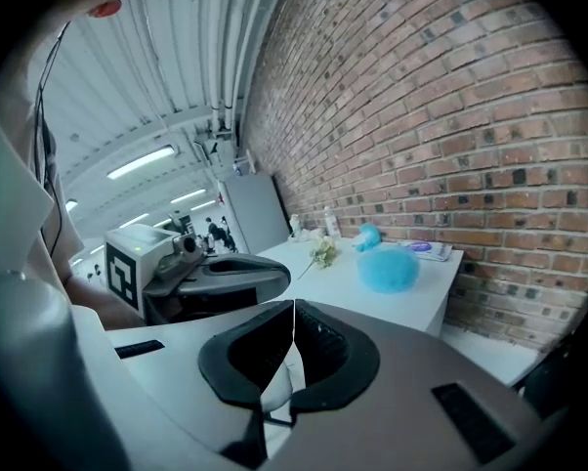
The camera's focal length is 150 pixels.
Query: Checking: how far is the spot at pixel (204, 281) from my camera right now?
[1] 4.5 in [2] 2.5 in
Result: 1
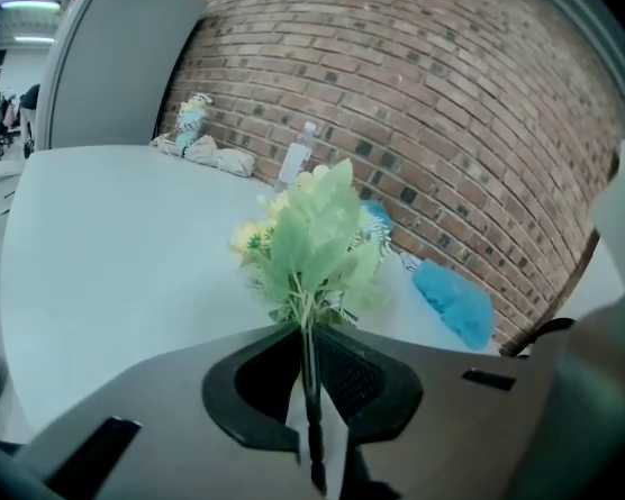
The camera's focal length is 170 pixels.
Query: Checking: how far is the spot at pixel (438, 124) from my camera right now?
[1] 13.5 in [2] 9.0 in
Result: 1
